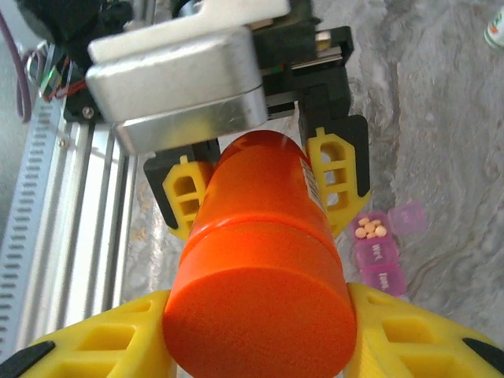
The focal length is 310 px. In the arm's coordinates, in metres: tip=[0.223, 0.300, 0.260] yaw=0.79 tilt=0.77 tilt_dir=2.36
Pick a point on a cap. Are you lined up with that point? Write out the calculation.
Cap: pixel (260, 303)
Where the gripper would land if lowered vertically: (256, 305)
Offset right in the image: about 0.001 m
Offset up in the image: about 0.001 m
Image right, in the arm's axes = (cos(yaw), sin(yaw)) = (cos(0.79), sin(0.79)) = (0.704, 0.710)
Image up, in the arm's axes = (-sin(yaw), cos(yaw)) = (-0.710, 0.704)
Move = offset right * image right + offset up * image up = 0.001 * (0.704, 0.710) + 0.001 * (-0.710, 0.704) = (0.000, 0.001) m
Goal = tip + move = (0.223, 0.300) + (0.000, 0.001) = (0.223, 0.301) m
Distance to move = sqrt(0.000^2 + 0.001^2) = 0.001 m
Lined up (within 0.02 m)? 0.001 < 0.02, so yes
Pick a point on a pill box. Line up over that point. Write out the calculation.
Pill box: pixel (383, 269)
Where the gripper would land if lowered vertically: (256, 305)
Offset right in the image: about 0.127 m
Offset up in the image: about 0.024 m
Image right, in the arm's axes = (cos(yaw), sin(yaw)) = (cos(0.79), sin(0.79)) = (0.704, 0.710)
Image up, in the arm's axes = (-sin(yaw), cos(yaw)) = (-0.710, 0.704)
Move = offset right * image right + offset up * image up = 0.127 * (0.704, 0.710) + 0.024 * (-0.710, 0.704) = (0.072, 0.107) m
Goal = tip + move = (0.223, 0.300) + (0.072, 0.107) = (0.295, 0.407) m
Distance to move = sqrt(0.072^2 + 0.107^2) = 0.129 m
Lined up already (within 0.02 m)? 0.129 >= 0.02, so no
